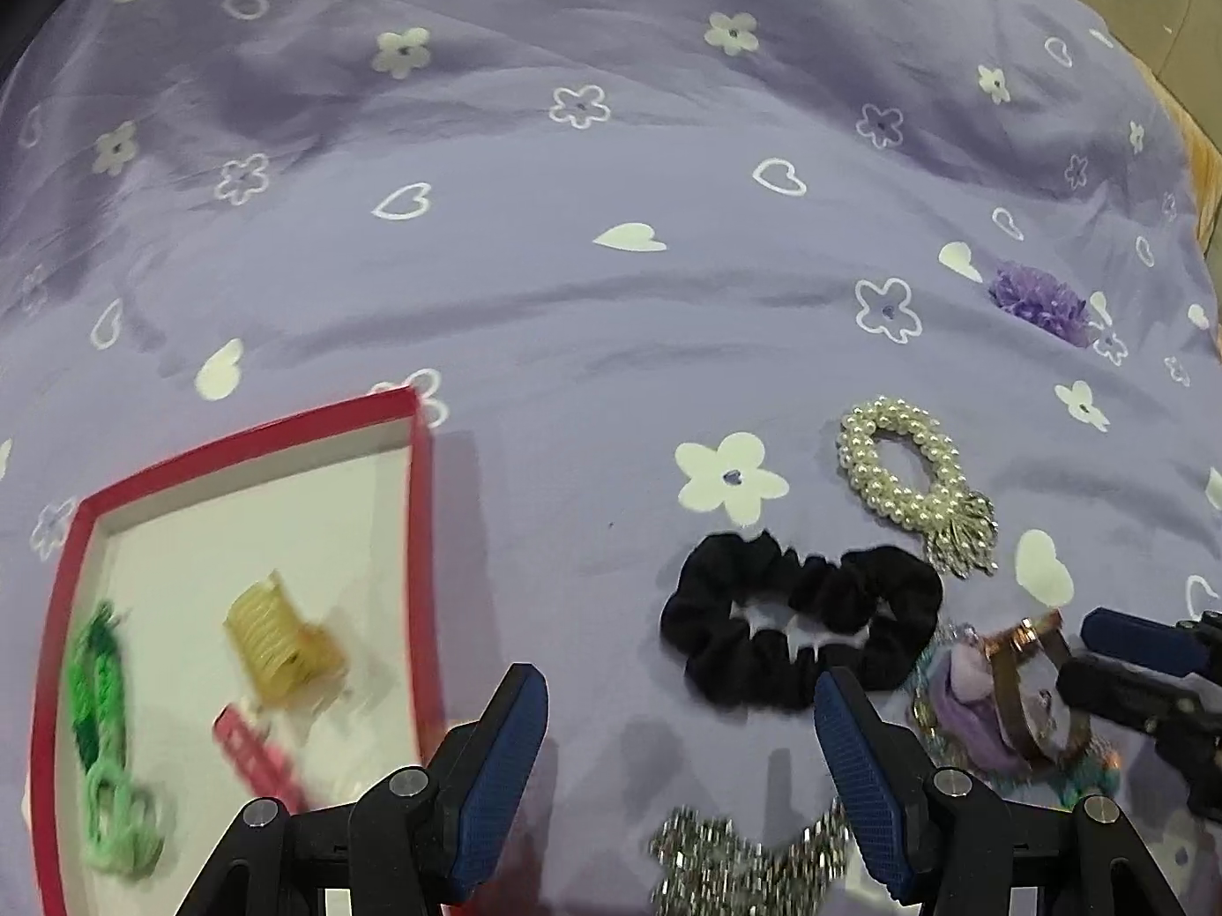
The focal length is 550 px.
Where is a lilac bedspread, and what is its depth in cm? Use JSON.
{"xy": [649, 218], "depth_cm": 26.8}
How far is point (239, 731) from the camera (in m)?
0.13
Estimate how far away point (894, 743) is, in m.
0.09
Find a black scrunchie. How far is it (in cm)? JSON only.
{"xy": [732, 667], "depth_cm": 15.1}
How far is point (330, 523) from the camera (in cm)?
18.0
